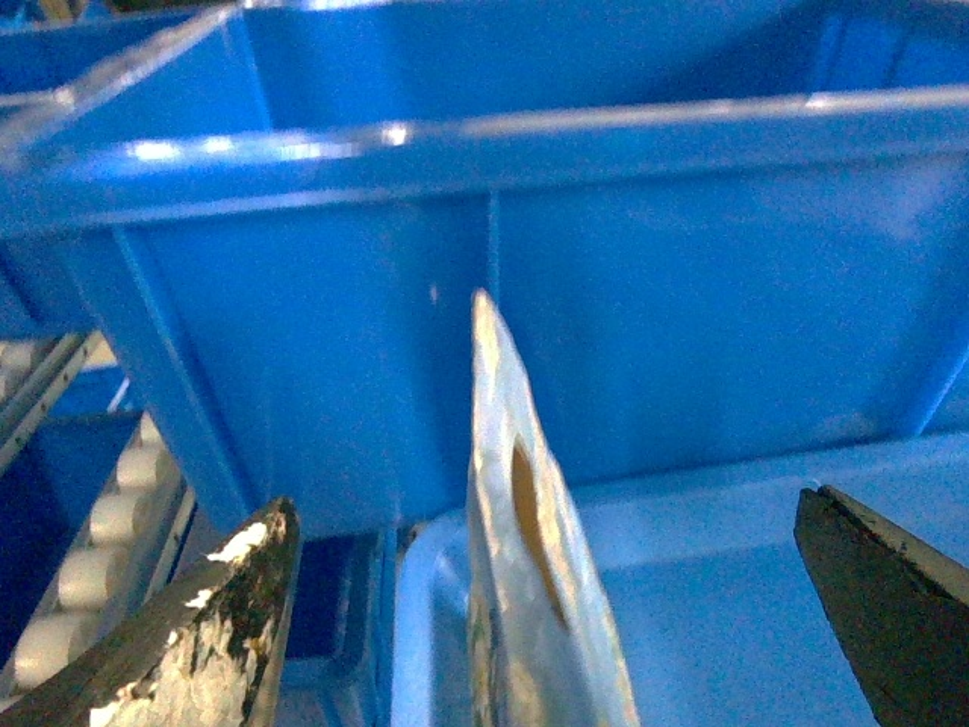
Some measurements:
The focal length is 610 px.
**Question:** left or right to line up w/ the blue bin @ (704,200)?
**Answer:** Right, as far as I can tell.

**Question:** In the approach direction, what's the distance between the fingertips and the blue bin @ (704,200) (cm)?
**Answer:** That'd be 10.9 cm.

